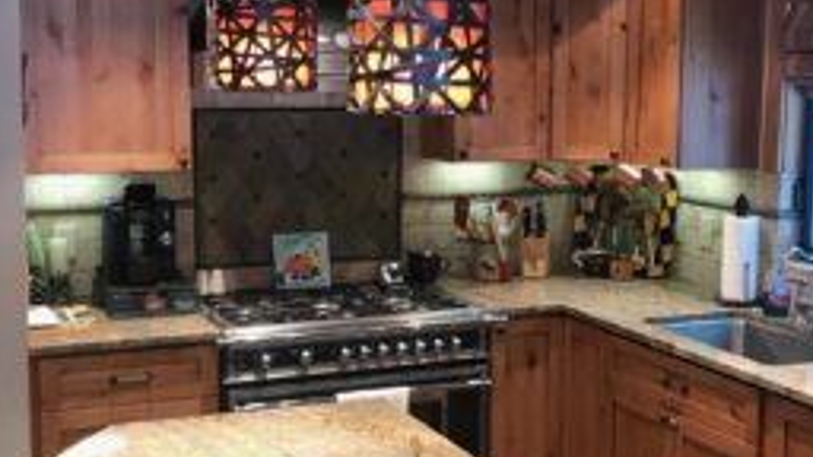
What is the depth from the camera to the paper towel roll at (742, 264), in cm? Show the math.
Edge pixels: (741, 216), (738, 304)
Real size across the view ≈ 32.1 cm
Size in pixels = sqrt((741 - 738)^2 + (304 - 216)^2) = 88 px
Focal length ≈ 1420 px
Depth = focal length * real size / size in pixels = 1420 * 32.1 / 88 = 518.0 cm
